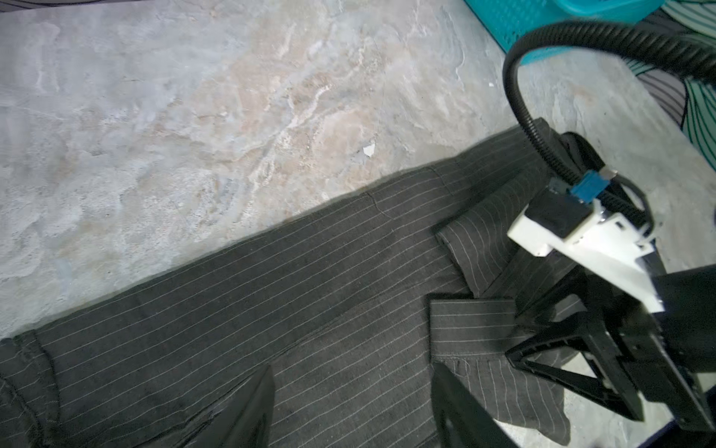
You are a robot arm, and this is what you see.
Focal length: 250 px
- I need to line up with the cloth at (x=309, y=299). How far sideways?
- Left: 0.042 m.
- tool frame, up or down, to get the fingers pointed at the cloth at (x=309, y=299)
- Down.
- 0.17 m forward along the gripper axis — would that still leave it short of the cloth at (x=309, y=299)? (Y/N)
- N.
